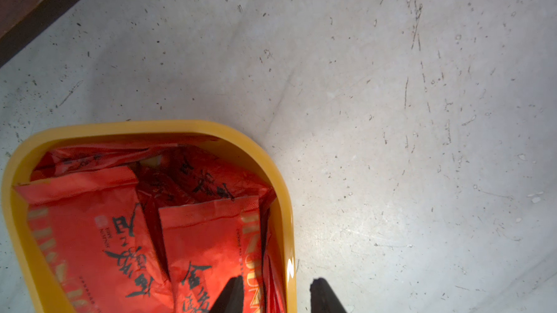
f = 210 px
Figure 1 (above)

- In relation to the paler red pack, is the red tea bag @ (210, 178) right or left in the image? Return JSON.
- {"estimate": "right"}
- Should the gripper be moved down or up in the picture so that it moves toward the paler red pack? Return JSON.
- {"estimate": "up"}
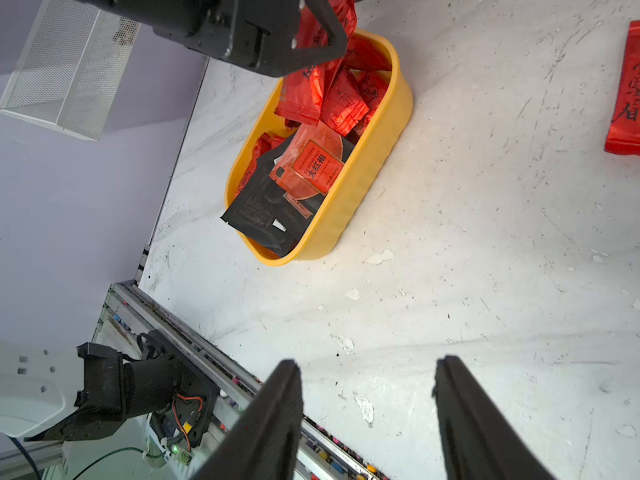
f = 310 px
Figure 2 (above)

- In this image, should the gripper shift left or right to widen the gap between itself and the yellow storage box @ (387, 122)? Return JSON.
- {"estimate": "left"}
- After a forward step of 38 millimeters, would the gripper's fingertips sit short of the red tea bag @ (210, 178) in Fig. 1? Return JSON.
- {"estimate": true}
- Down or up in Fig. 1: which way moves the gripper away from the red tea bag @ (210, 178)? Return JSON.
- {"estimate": "down"}
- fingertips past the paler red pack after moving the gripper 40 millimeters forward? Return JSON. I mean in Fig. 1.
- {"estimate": true}
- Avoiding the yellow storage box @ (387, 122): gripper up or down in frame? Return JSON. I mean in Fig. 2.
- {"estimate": "down"}
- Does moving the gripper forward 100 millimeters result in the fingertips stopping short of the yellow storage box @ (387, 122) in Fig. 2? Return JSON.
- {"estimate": true}
